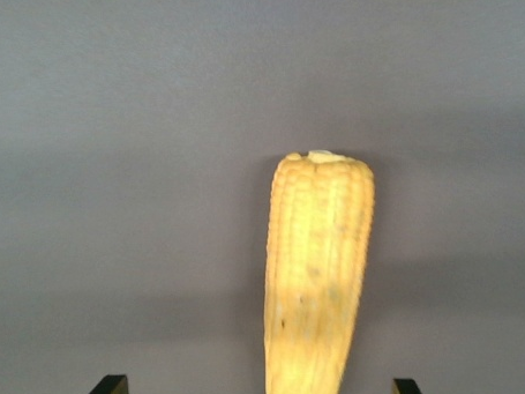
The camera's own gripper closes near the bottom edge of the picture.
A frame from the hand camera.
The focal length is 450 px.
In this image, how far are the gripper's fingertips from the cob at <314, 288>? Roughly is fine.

My estimate: 6cm.

